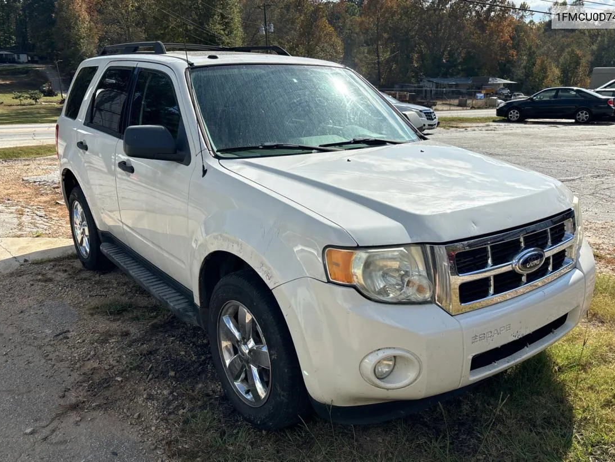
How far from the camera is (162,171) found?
3.43 metres

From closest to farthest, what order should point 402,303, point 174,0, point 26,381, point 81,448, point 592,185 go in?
point 402,303, point 81,448, point 26,381, point 592,185, point 174,0

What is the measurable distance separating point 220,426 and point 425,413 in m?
1.11

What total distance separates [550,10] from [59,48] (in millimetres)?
67772

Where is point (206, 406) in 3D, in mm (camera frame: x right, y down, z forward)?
(-578, 1000, 3074)

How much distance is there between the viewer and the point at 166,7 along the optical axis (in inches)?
1542

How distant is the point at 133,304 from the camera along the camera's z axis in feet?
14.7

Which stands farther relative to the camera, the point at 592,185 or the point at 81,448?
the point at 592,185

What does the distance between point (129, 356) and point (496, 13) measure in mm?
80685

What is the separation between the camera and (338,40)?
71.5 m

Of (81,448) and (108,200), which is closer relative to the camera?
(81,448)

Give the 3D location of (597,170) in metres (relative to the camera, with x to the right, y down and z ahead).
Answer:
(5.65, -1.19, 10.25)

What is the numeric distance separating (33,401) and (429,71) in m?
81.9

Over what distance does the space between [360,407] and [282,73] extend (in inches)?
93.9

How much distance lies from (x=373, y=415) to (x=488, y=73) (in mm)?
82415

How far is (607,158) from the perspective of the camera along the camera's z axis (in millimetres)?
11899

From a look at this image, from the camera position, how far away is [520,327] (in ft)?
7.93

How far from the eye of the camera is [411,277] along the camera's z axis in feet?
7.33

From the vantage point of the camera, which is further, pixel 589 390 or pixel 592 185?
pixel 592 185

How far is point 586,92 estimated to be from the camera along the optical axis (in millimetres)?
22766

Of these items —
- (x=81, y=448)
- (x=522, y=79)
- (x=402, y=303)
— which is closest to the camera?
(x=402, y=303)

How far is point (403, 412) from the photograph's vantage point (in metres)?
2.37

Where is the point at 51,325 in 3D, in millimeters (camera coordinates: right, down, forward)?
(-1970, 730, 4183)
